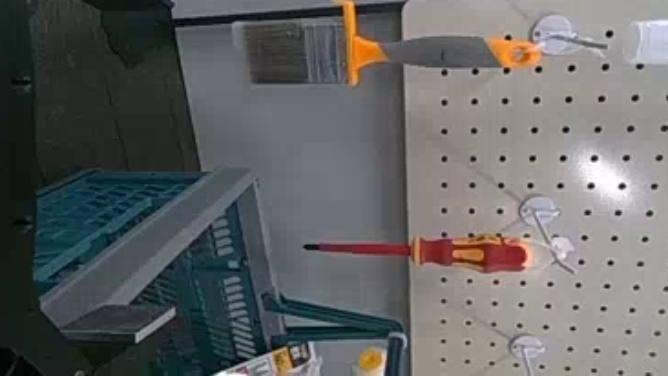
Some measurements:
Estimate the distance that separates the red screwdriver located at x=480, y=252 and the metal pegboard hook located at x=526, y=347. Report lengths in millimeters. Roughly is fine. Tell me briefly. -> Approximately 210 millimeters.
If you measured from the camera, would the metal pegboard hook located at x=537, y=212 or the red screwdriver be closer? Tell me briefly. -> Looks like the red screwdriver.
